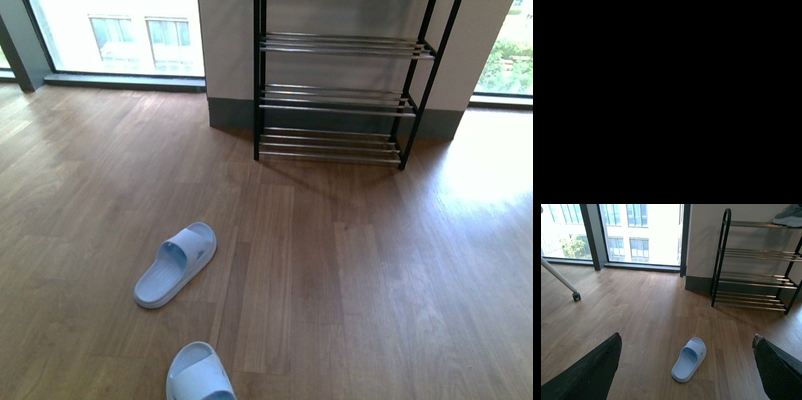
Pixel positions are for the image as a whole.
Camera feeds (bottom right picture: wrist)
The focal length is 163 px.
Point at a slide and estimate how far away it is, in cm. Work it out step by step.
Pixel: (689, 359)
Opposite edges: (675, 380), (701, 340)
Size in pixels = √((701 − 675)² + (380 − 340)²) = 48 px
Real size ≈ 19.7 cm
Distance = focal length × real size / size in pixels = 163 × 19.7 / 48 = 66.9 cm
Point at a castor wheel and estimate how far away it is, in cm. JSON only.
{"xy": [576, 296], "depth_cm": 109.2}
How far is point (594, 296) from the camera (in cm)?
114.5
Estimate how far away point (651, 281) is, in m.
1.34
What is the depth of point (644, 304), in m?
1.05
